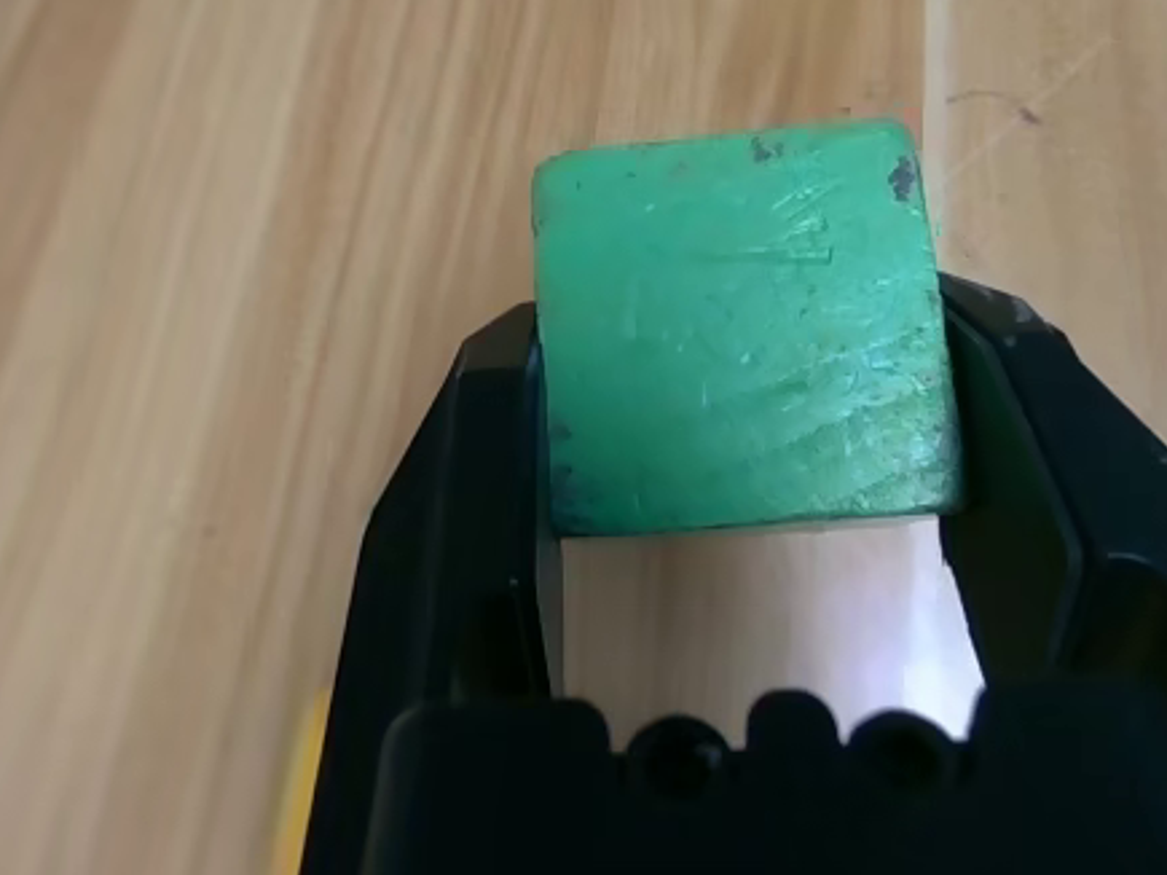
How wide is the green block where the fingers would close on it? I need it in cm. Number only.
4.2
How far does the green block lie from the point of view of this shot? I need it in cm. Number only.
11.5
